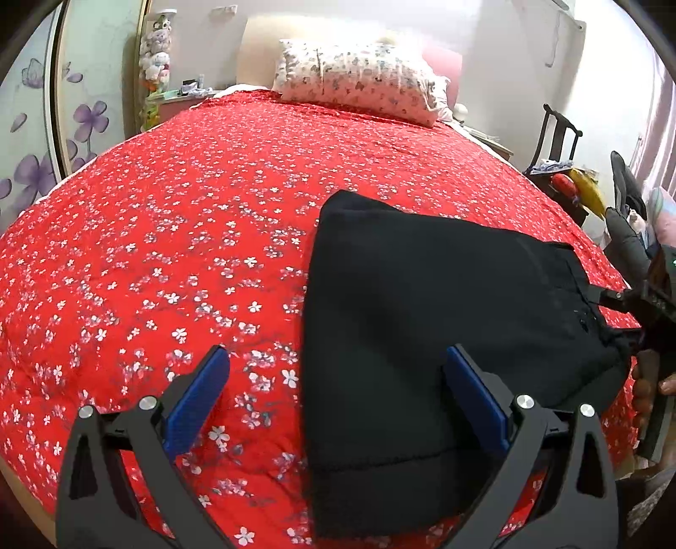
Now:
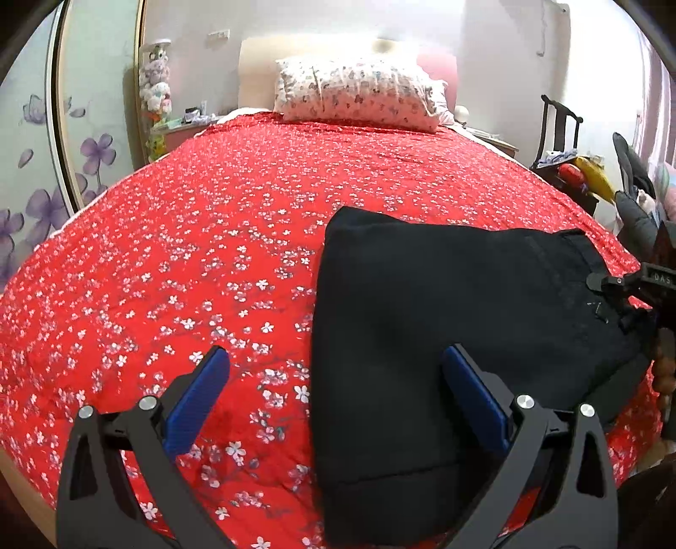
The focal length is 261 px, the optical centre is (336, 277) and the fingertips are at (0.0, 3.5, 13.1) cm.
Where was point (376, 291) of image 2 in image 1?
[370, 276]
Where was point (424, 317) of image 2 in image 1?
[417, 306]
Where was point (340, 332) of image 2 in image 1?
[332, 315]
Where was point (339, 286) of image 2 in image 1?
[333, 271]
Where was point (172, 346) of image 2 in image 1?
[154, 321]
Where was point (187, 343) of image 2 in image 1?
[170, 319]
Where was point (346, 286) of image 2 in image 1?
[339, 269]
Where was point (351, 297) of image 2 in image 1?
[345, 281]
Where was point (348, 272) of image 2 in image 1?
[342, 255]
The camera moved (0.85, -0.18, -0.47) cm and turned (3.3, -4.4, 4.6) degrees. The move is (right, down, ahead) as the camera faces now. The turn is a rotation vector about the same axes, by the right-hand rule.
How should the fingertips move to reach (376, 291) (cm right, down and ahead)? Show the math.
In image 1: (370, 276)
Lens distortion: small
Corrected for the turn = (370, 276) rotated by (-3.3, 4.4, -4.6) degrees = (391, 288)
Shift in x = 391 - 376 = 15 px
Pixels from centre = 391 - 336 = 55 px
Depth = (focal length * move right - pixels from centre * move ahead) / shift = (261 * 0.85 - 55 * (-0.47)) / 15 = (221.85 - (-25.85)) / 15 = 247.7 / 15 = 16.5 cm
Right of the camera = (x - centre x) * depth / focal length = (376 - 336) * 16.5 / 261 = 2.5 cm
Down from the camera = (y - centre y) * depth / focal length = (291 - 277) * 16.5 / 261 = 0.9 cm
Offset = (right, down, depth) - fingertips = (2.5, 0.9, 16.5) - (0.0, 3.5, 13.1) = (2.5, -2.6, 3.4) cm
Between the fingers? no
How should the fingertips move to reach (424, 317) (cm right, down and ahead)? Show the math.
In image 1: (417, 306)
Lens distortion: small
Corrected for the turn = (417, 306) rotated by (-3.3, 4.4, -4.6) degrees = (443, 315)
Shift in x = 443 - 424 = 19 px
Pixels from centre = 443 - 336 = 107 px
Depth = (focal length * move right - pixels from centre * move ahead) / shift = (261 * 0.85 - 107 * (-0.47)) / 19 = (221.85 - (-50.29)) / 19 = 272.14 / 19 = 14.3 cm
Right of the camera ~ 5.1 cm
Down from the camera ~ 2.3 cm
Offset = (right, down, depth) - fingertips = (5.1, 2.3, 14.3) - (0.0, 3.5, 13.1) = (5.1, -1.2, 1.2) cm
Between the fingers? no
